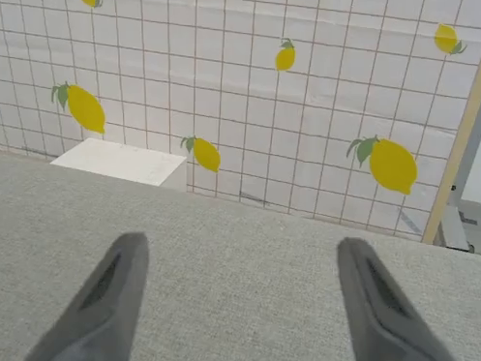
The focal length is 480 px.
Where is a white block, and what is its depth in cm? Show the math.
Pixel: (132, 164)
Endpoints: (68, 150), (186, 174)
Span in the image = √((186 - 68)² + (174 - 150)²) = 120 px
Actual span ≈ 22.4 cm
Depth = focal length × actual span / span in the image = 480 × 22.4 / 120 = 89.6 cm
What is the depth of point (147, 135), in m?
0.878
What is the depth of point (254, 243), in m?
0.303
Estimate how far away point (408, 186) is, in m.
0.755
